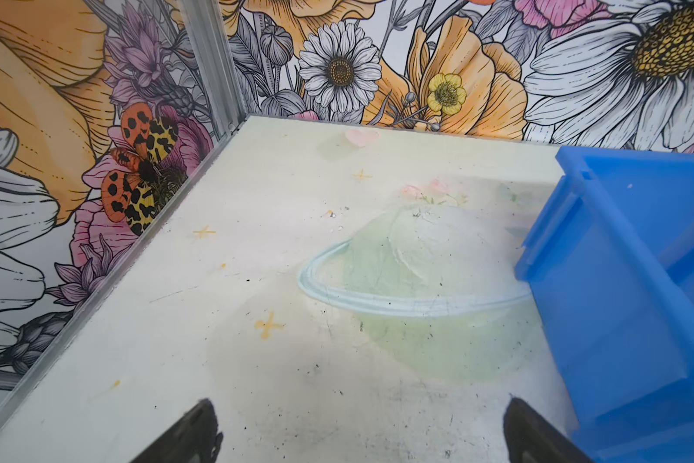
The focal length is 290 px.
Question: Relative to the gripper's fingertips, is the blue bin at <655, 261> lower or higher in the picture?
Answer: In the picture, the blue bin at <655, 261> appears higher than the gripper's fingertips.

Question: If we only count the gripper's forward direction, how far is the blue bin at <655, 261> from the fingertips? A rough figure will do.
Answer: The blue bin at <655, 261> is 7 centimeters ahead.

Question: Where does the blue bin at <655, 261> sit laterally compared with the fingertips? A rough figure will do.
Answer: Just about 16 centimeters right.

